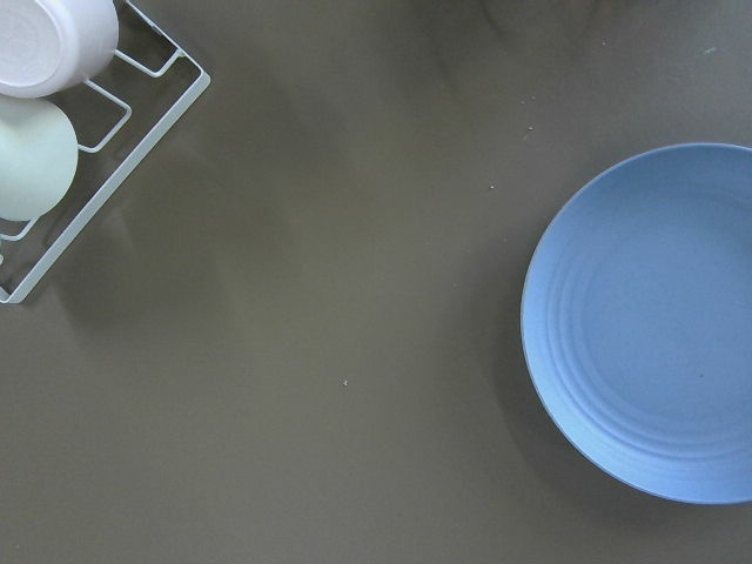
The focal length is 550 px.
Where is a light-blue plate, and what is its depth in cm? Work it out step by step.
Pixel: (638, 294)
Opposite edges: (636, 155), (636, 487)
Size in the image = 487 - 155 = 332 px
Physical size: about 21.1 cm
Distance from the camera = focal length * physical size / size in the image = 550 * 21.1 / 332 = 35.0 cm
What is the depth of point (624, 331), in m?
0.368
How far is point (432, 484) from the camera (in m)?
0.379
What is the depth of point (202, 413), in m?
0.397
